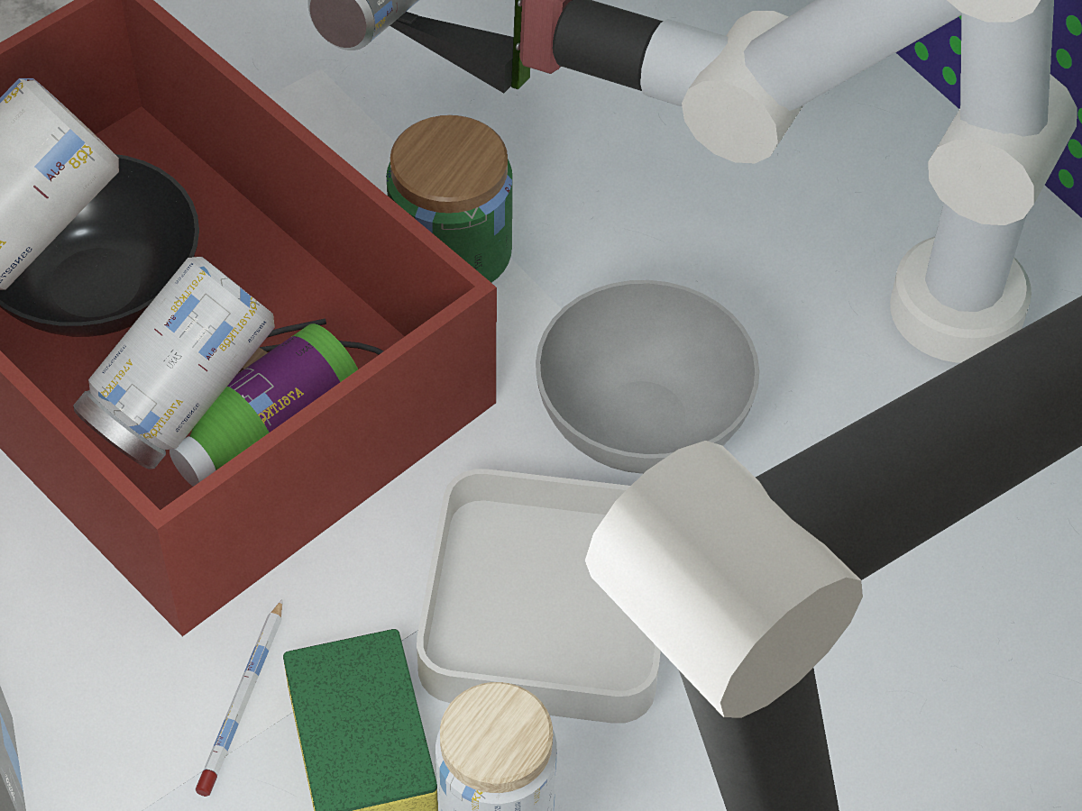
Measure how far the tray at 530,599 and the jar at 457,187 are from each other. 0.27 metres or so.
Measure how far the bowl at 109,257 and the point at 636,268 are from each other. 0.36 metres or so.
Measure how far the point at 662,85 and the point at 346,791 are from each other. 0.51 metres or so.
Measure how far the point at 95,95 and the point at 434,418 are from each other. 0.37 metres or so.
